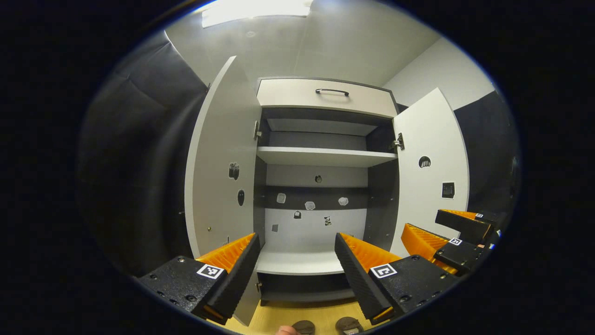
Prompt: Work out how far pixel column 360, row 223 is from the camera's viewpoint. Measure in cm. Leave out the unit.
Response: 73.0

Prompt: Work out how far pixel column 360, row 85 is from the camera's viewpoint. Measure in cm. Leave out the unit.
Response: 45.8

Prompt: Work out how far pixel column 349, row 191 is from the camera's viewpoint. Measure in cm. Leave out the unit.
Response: 74.4

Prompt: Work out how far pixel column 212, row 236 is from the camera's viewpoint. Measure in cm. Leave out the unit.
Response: 19.0

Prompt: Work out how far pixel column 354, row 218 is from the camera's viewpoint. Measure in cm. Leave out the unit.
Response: 73.3

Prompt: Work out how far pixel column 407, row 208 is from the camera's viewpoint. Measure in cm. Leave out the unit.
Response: 33.9

